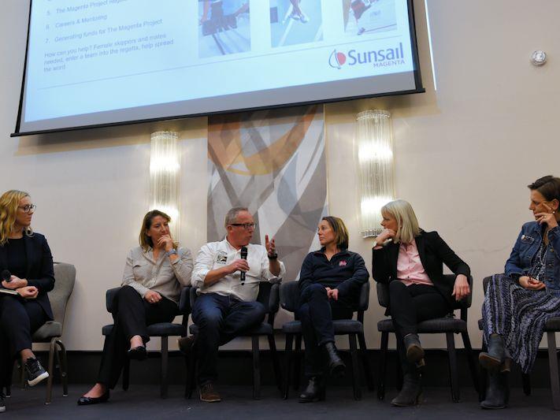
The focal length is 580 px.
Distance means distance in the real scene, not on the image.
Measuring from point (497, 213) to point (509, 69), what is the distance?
95 centimetres

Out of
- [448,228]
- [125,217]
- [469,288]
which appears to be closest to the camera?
[469,288]

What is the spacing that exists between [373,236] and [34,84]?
9.80 feet

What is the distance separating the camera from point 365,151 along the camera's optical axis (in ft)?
12.6

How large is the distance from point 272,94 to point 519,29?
169 centimetres

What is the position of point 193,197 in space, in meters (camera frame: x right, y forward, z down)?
(-0.63, 4.20, -0.09)

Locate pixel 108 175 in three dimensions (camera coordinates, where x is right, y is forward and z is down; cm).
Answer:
(-131, 443, -27)

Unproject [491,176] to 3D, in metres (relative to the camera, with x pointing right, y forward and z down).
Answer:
(1.35, 3.66, -0.22)

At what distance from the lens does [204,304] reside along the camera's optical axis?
3.23 meters

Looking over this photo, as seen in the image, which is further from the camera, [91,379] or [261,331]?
[91,379]

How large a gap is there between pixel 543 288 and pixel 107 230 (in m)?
3.04

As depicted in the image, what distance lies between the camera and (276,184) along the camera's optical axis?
13.1 feet

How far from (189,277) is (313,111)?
1.43 metres

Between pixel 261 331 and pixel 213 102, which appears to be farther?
pixel 213 102

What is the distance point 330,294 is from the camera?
3160 mm

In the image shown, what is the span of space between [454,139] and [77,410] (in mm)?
2736

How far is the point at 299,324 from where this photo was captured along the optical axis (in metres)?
3.07

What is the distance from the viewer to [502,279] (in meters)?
2.75

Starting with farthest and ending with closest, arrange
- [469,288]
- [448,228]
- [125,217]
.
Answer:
[125,217] > [448,228] > [469,288]

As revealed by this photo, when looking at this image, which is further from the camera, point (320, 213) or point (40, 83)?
point (40, 83)

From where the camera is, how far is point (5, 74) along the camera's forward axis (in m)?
4.88

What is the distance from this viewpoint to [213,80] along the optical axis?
4219 millimetres

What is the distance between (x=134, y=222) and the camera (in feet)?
14.1
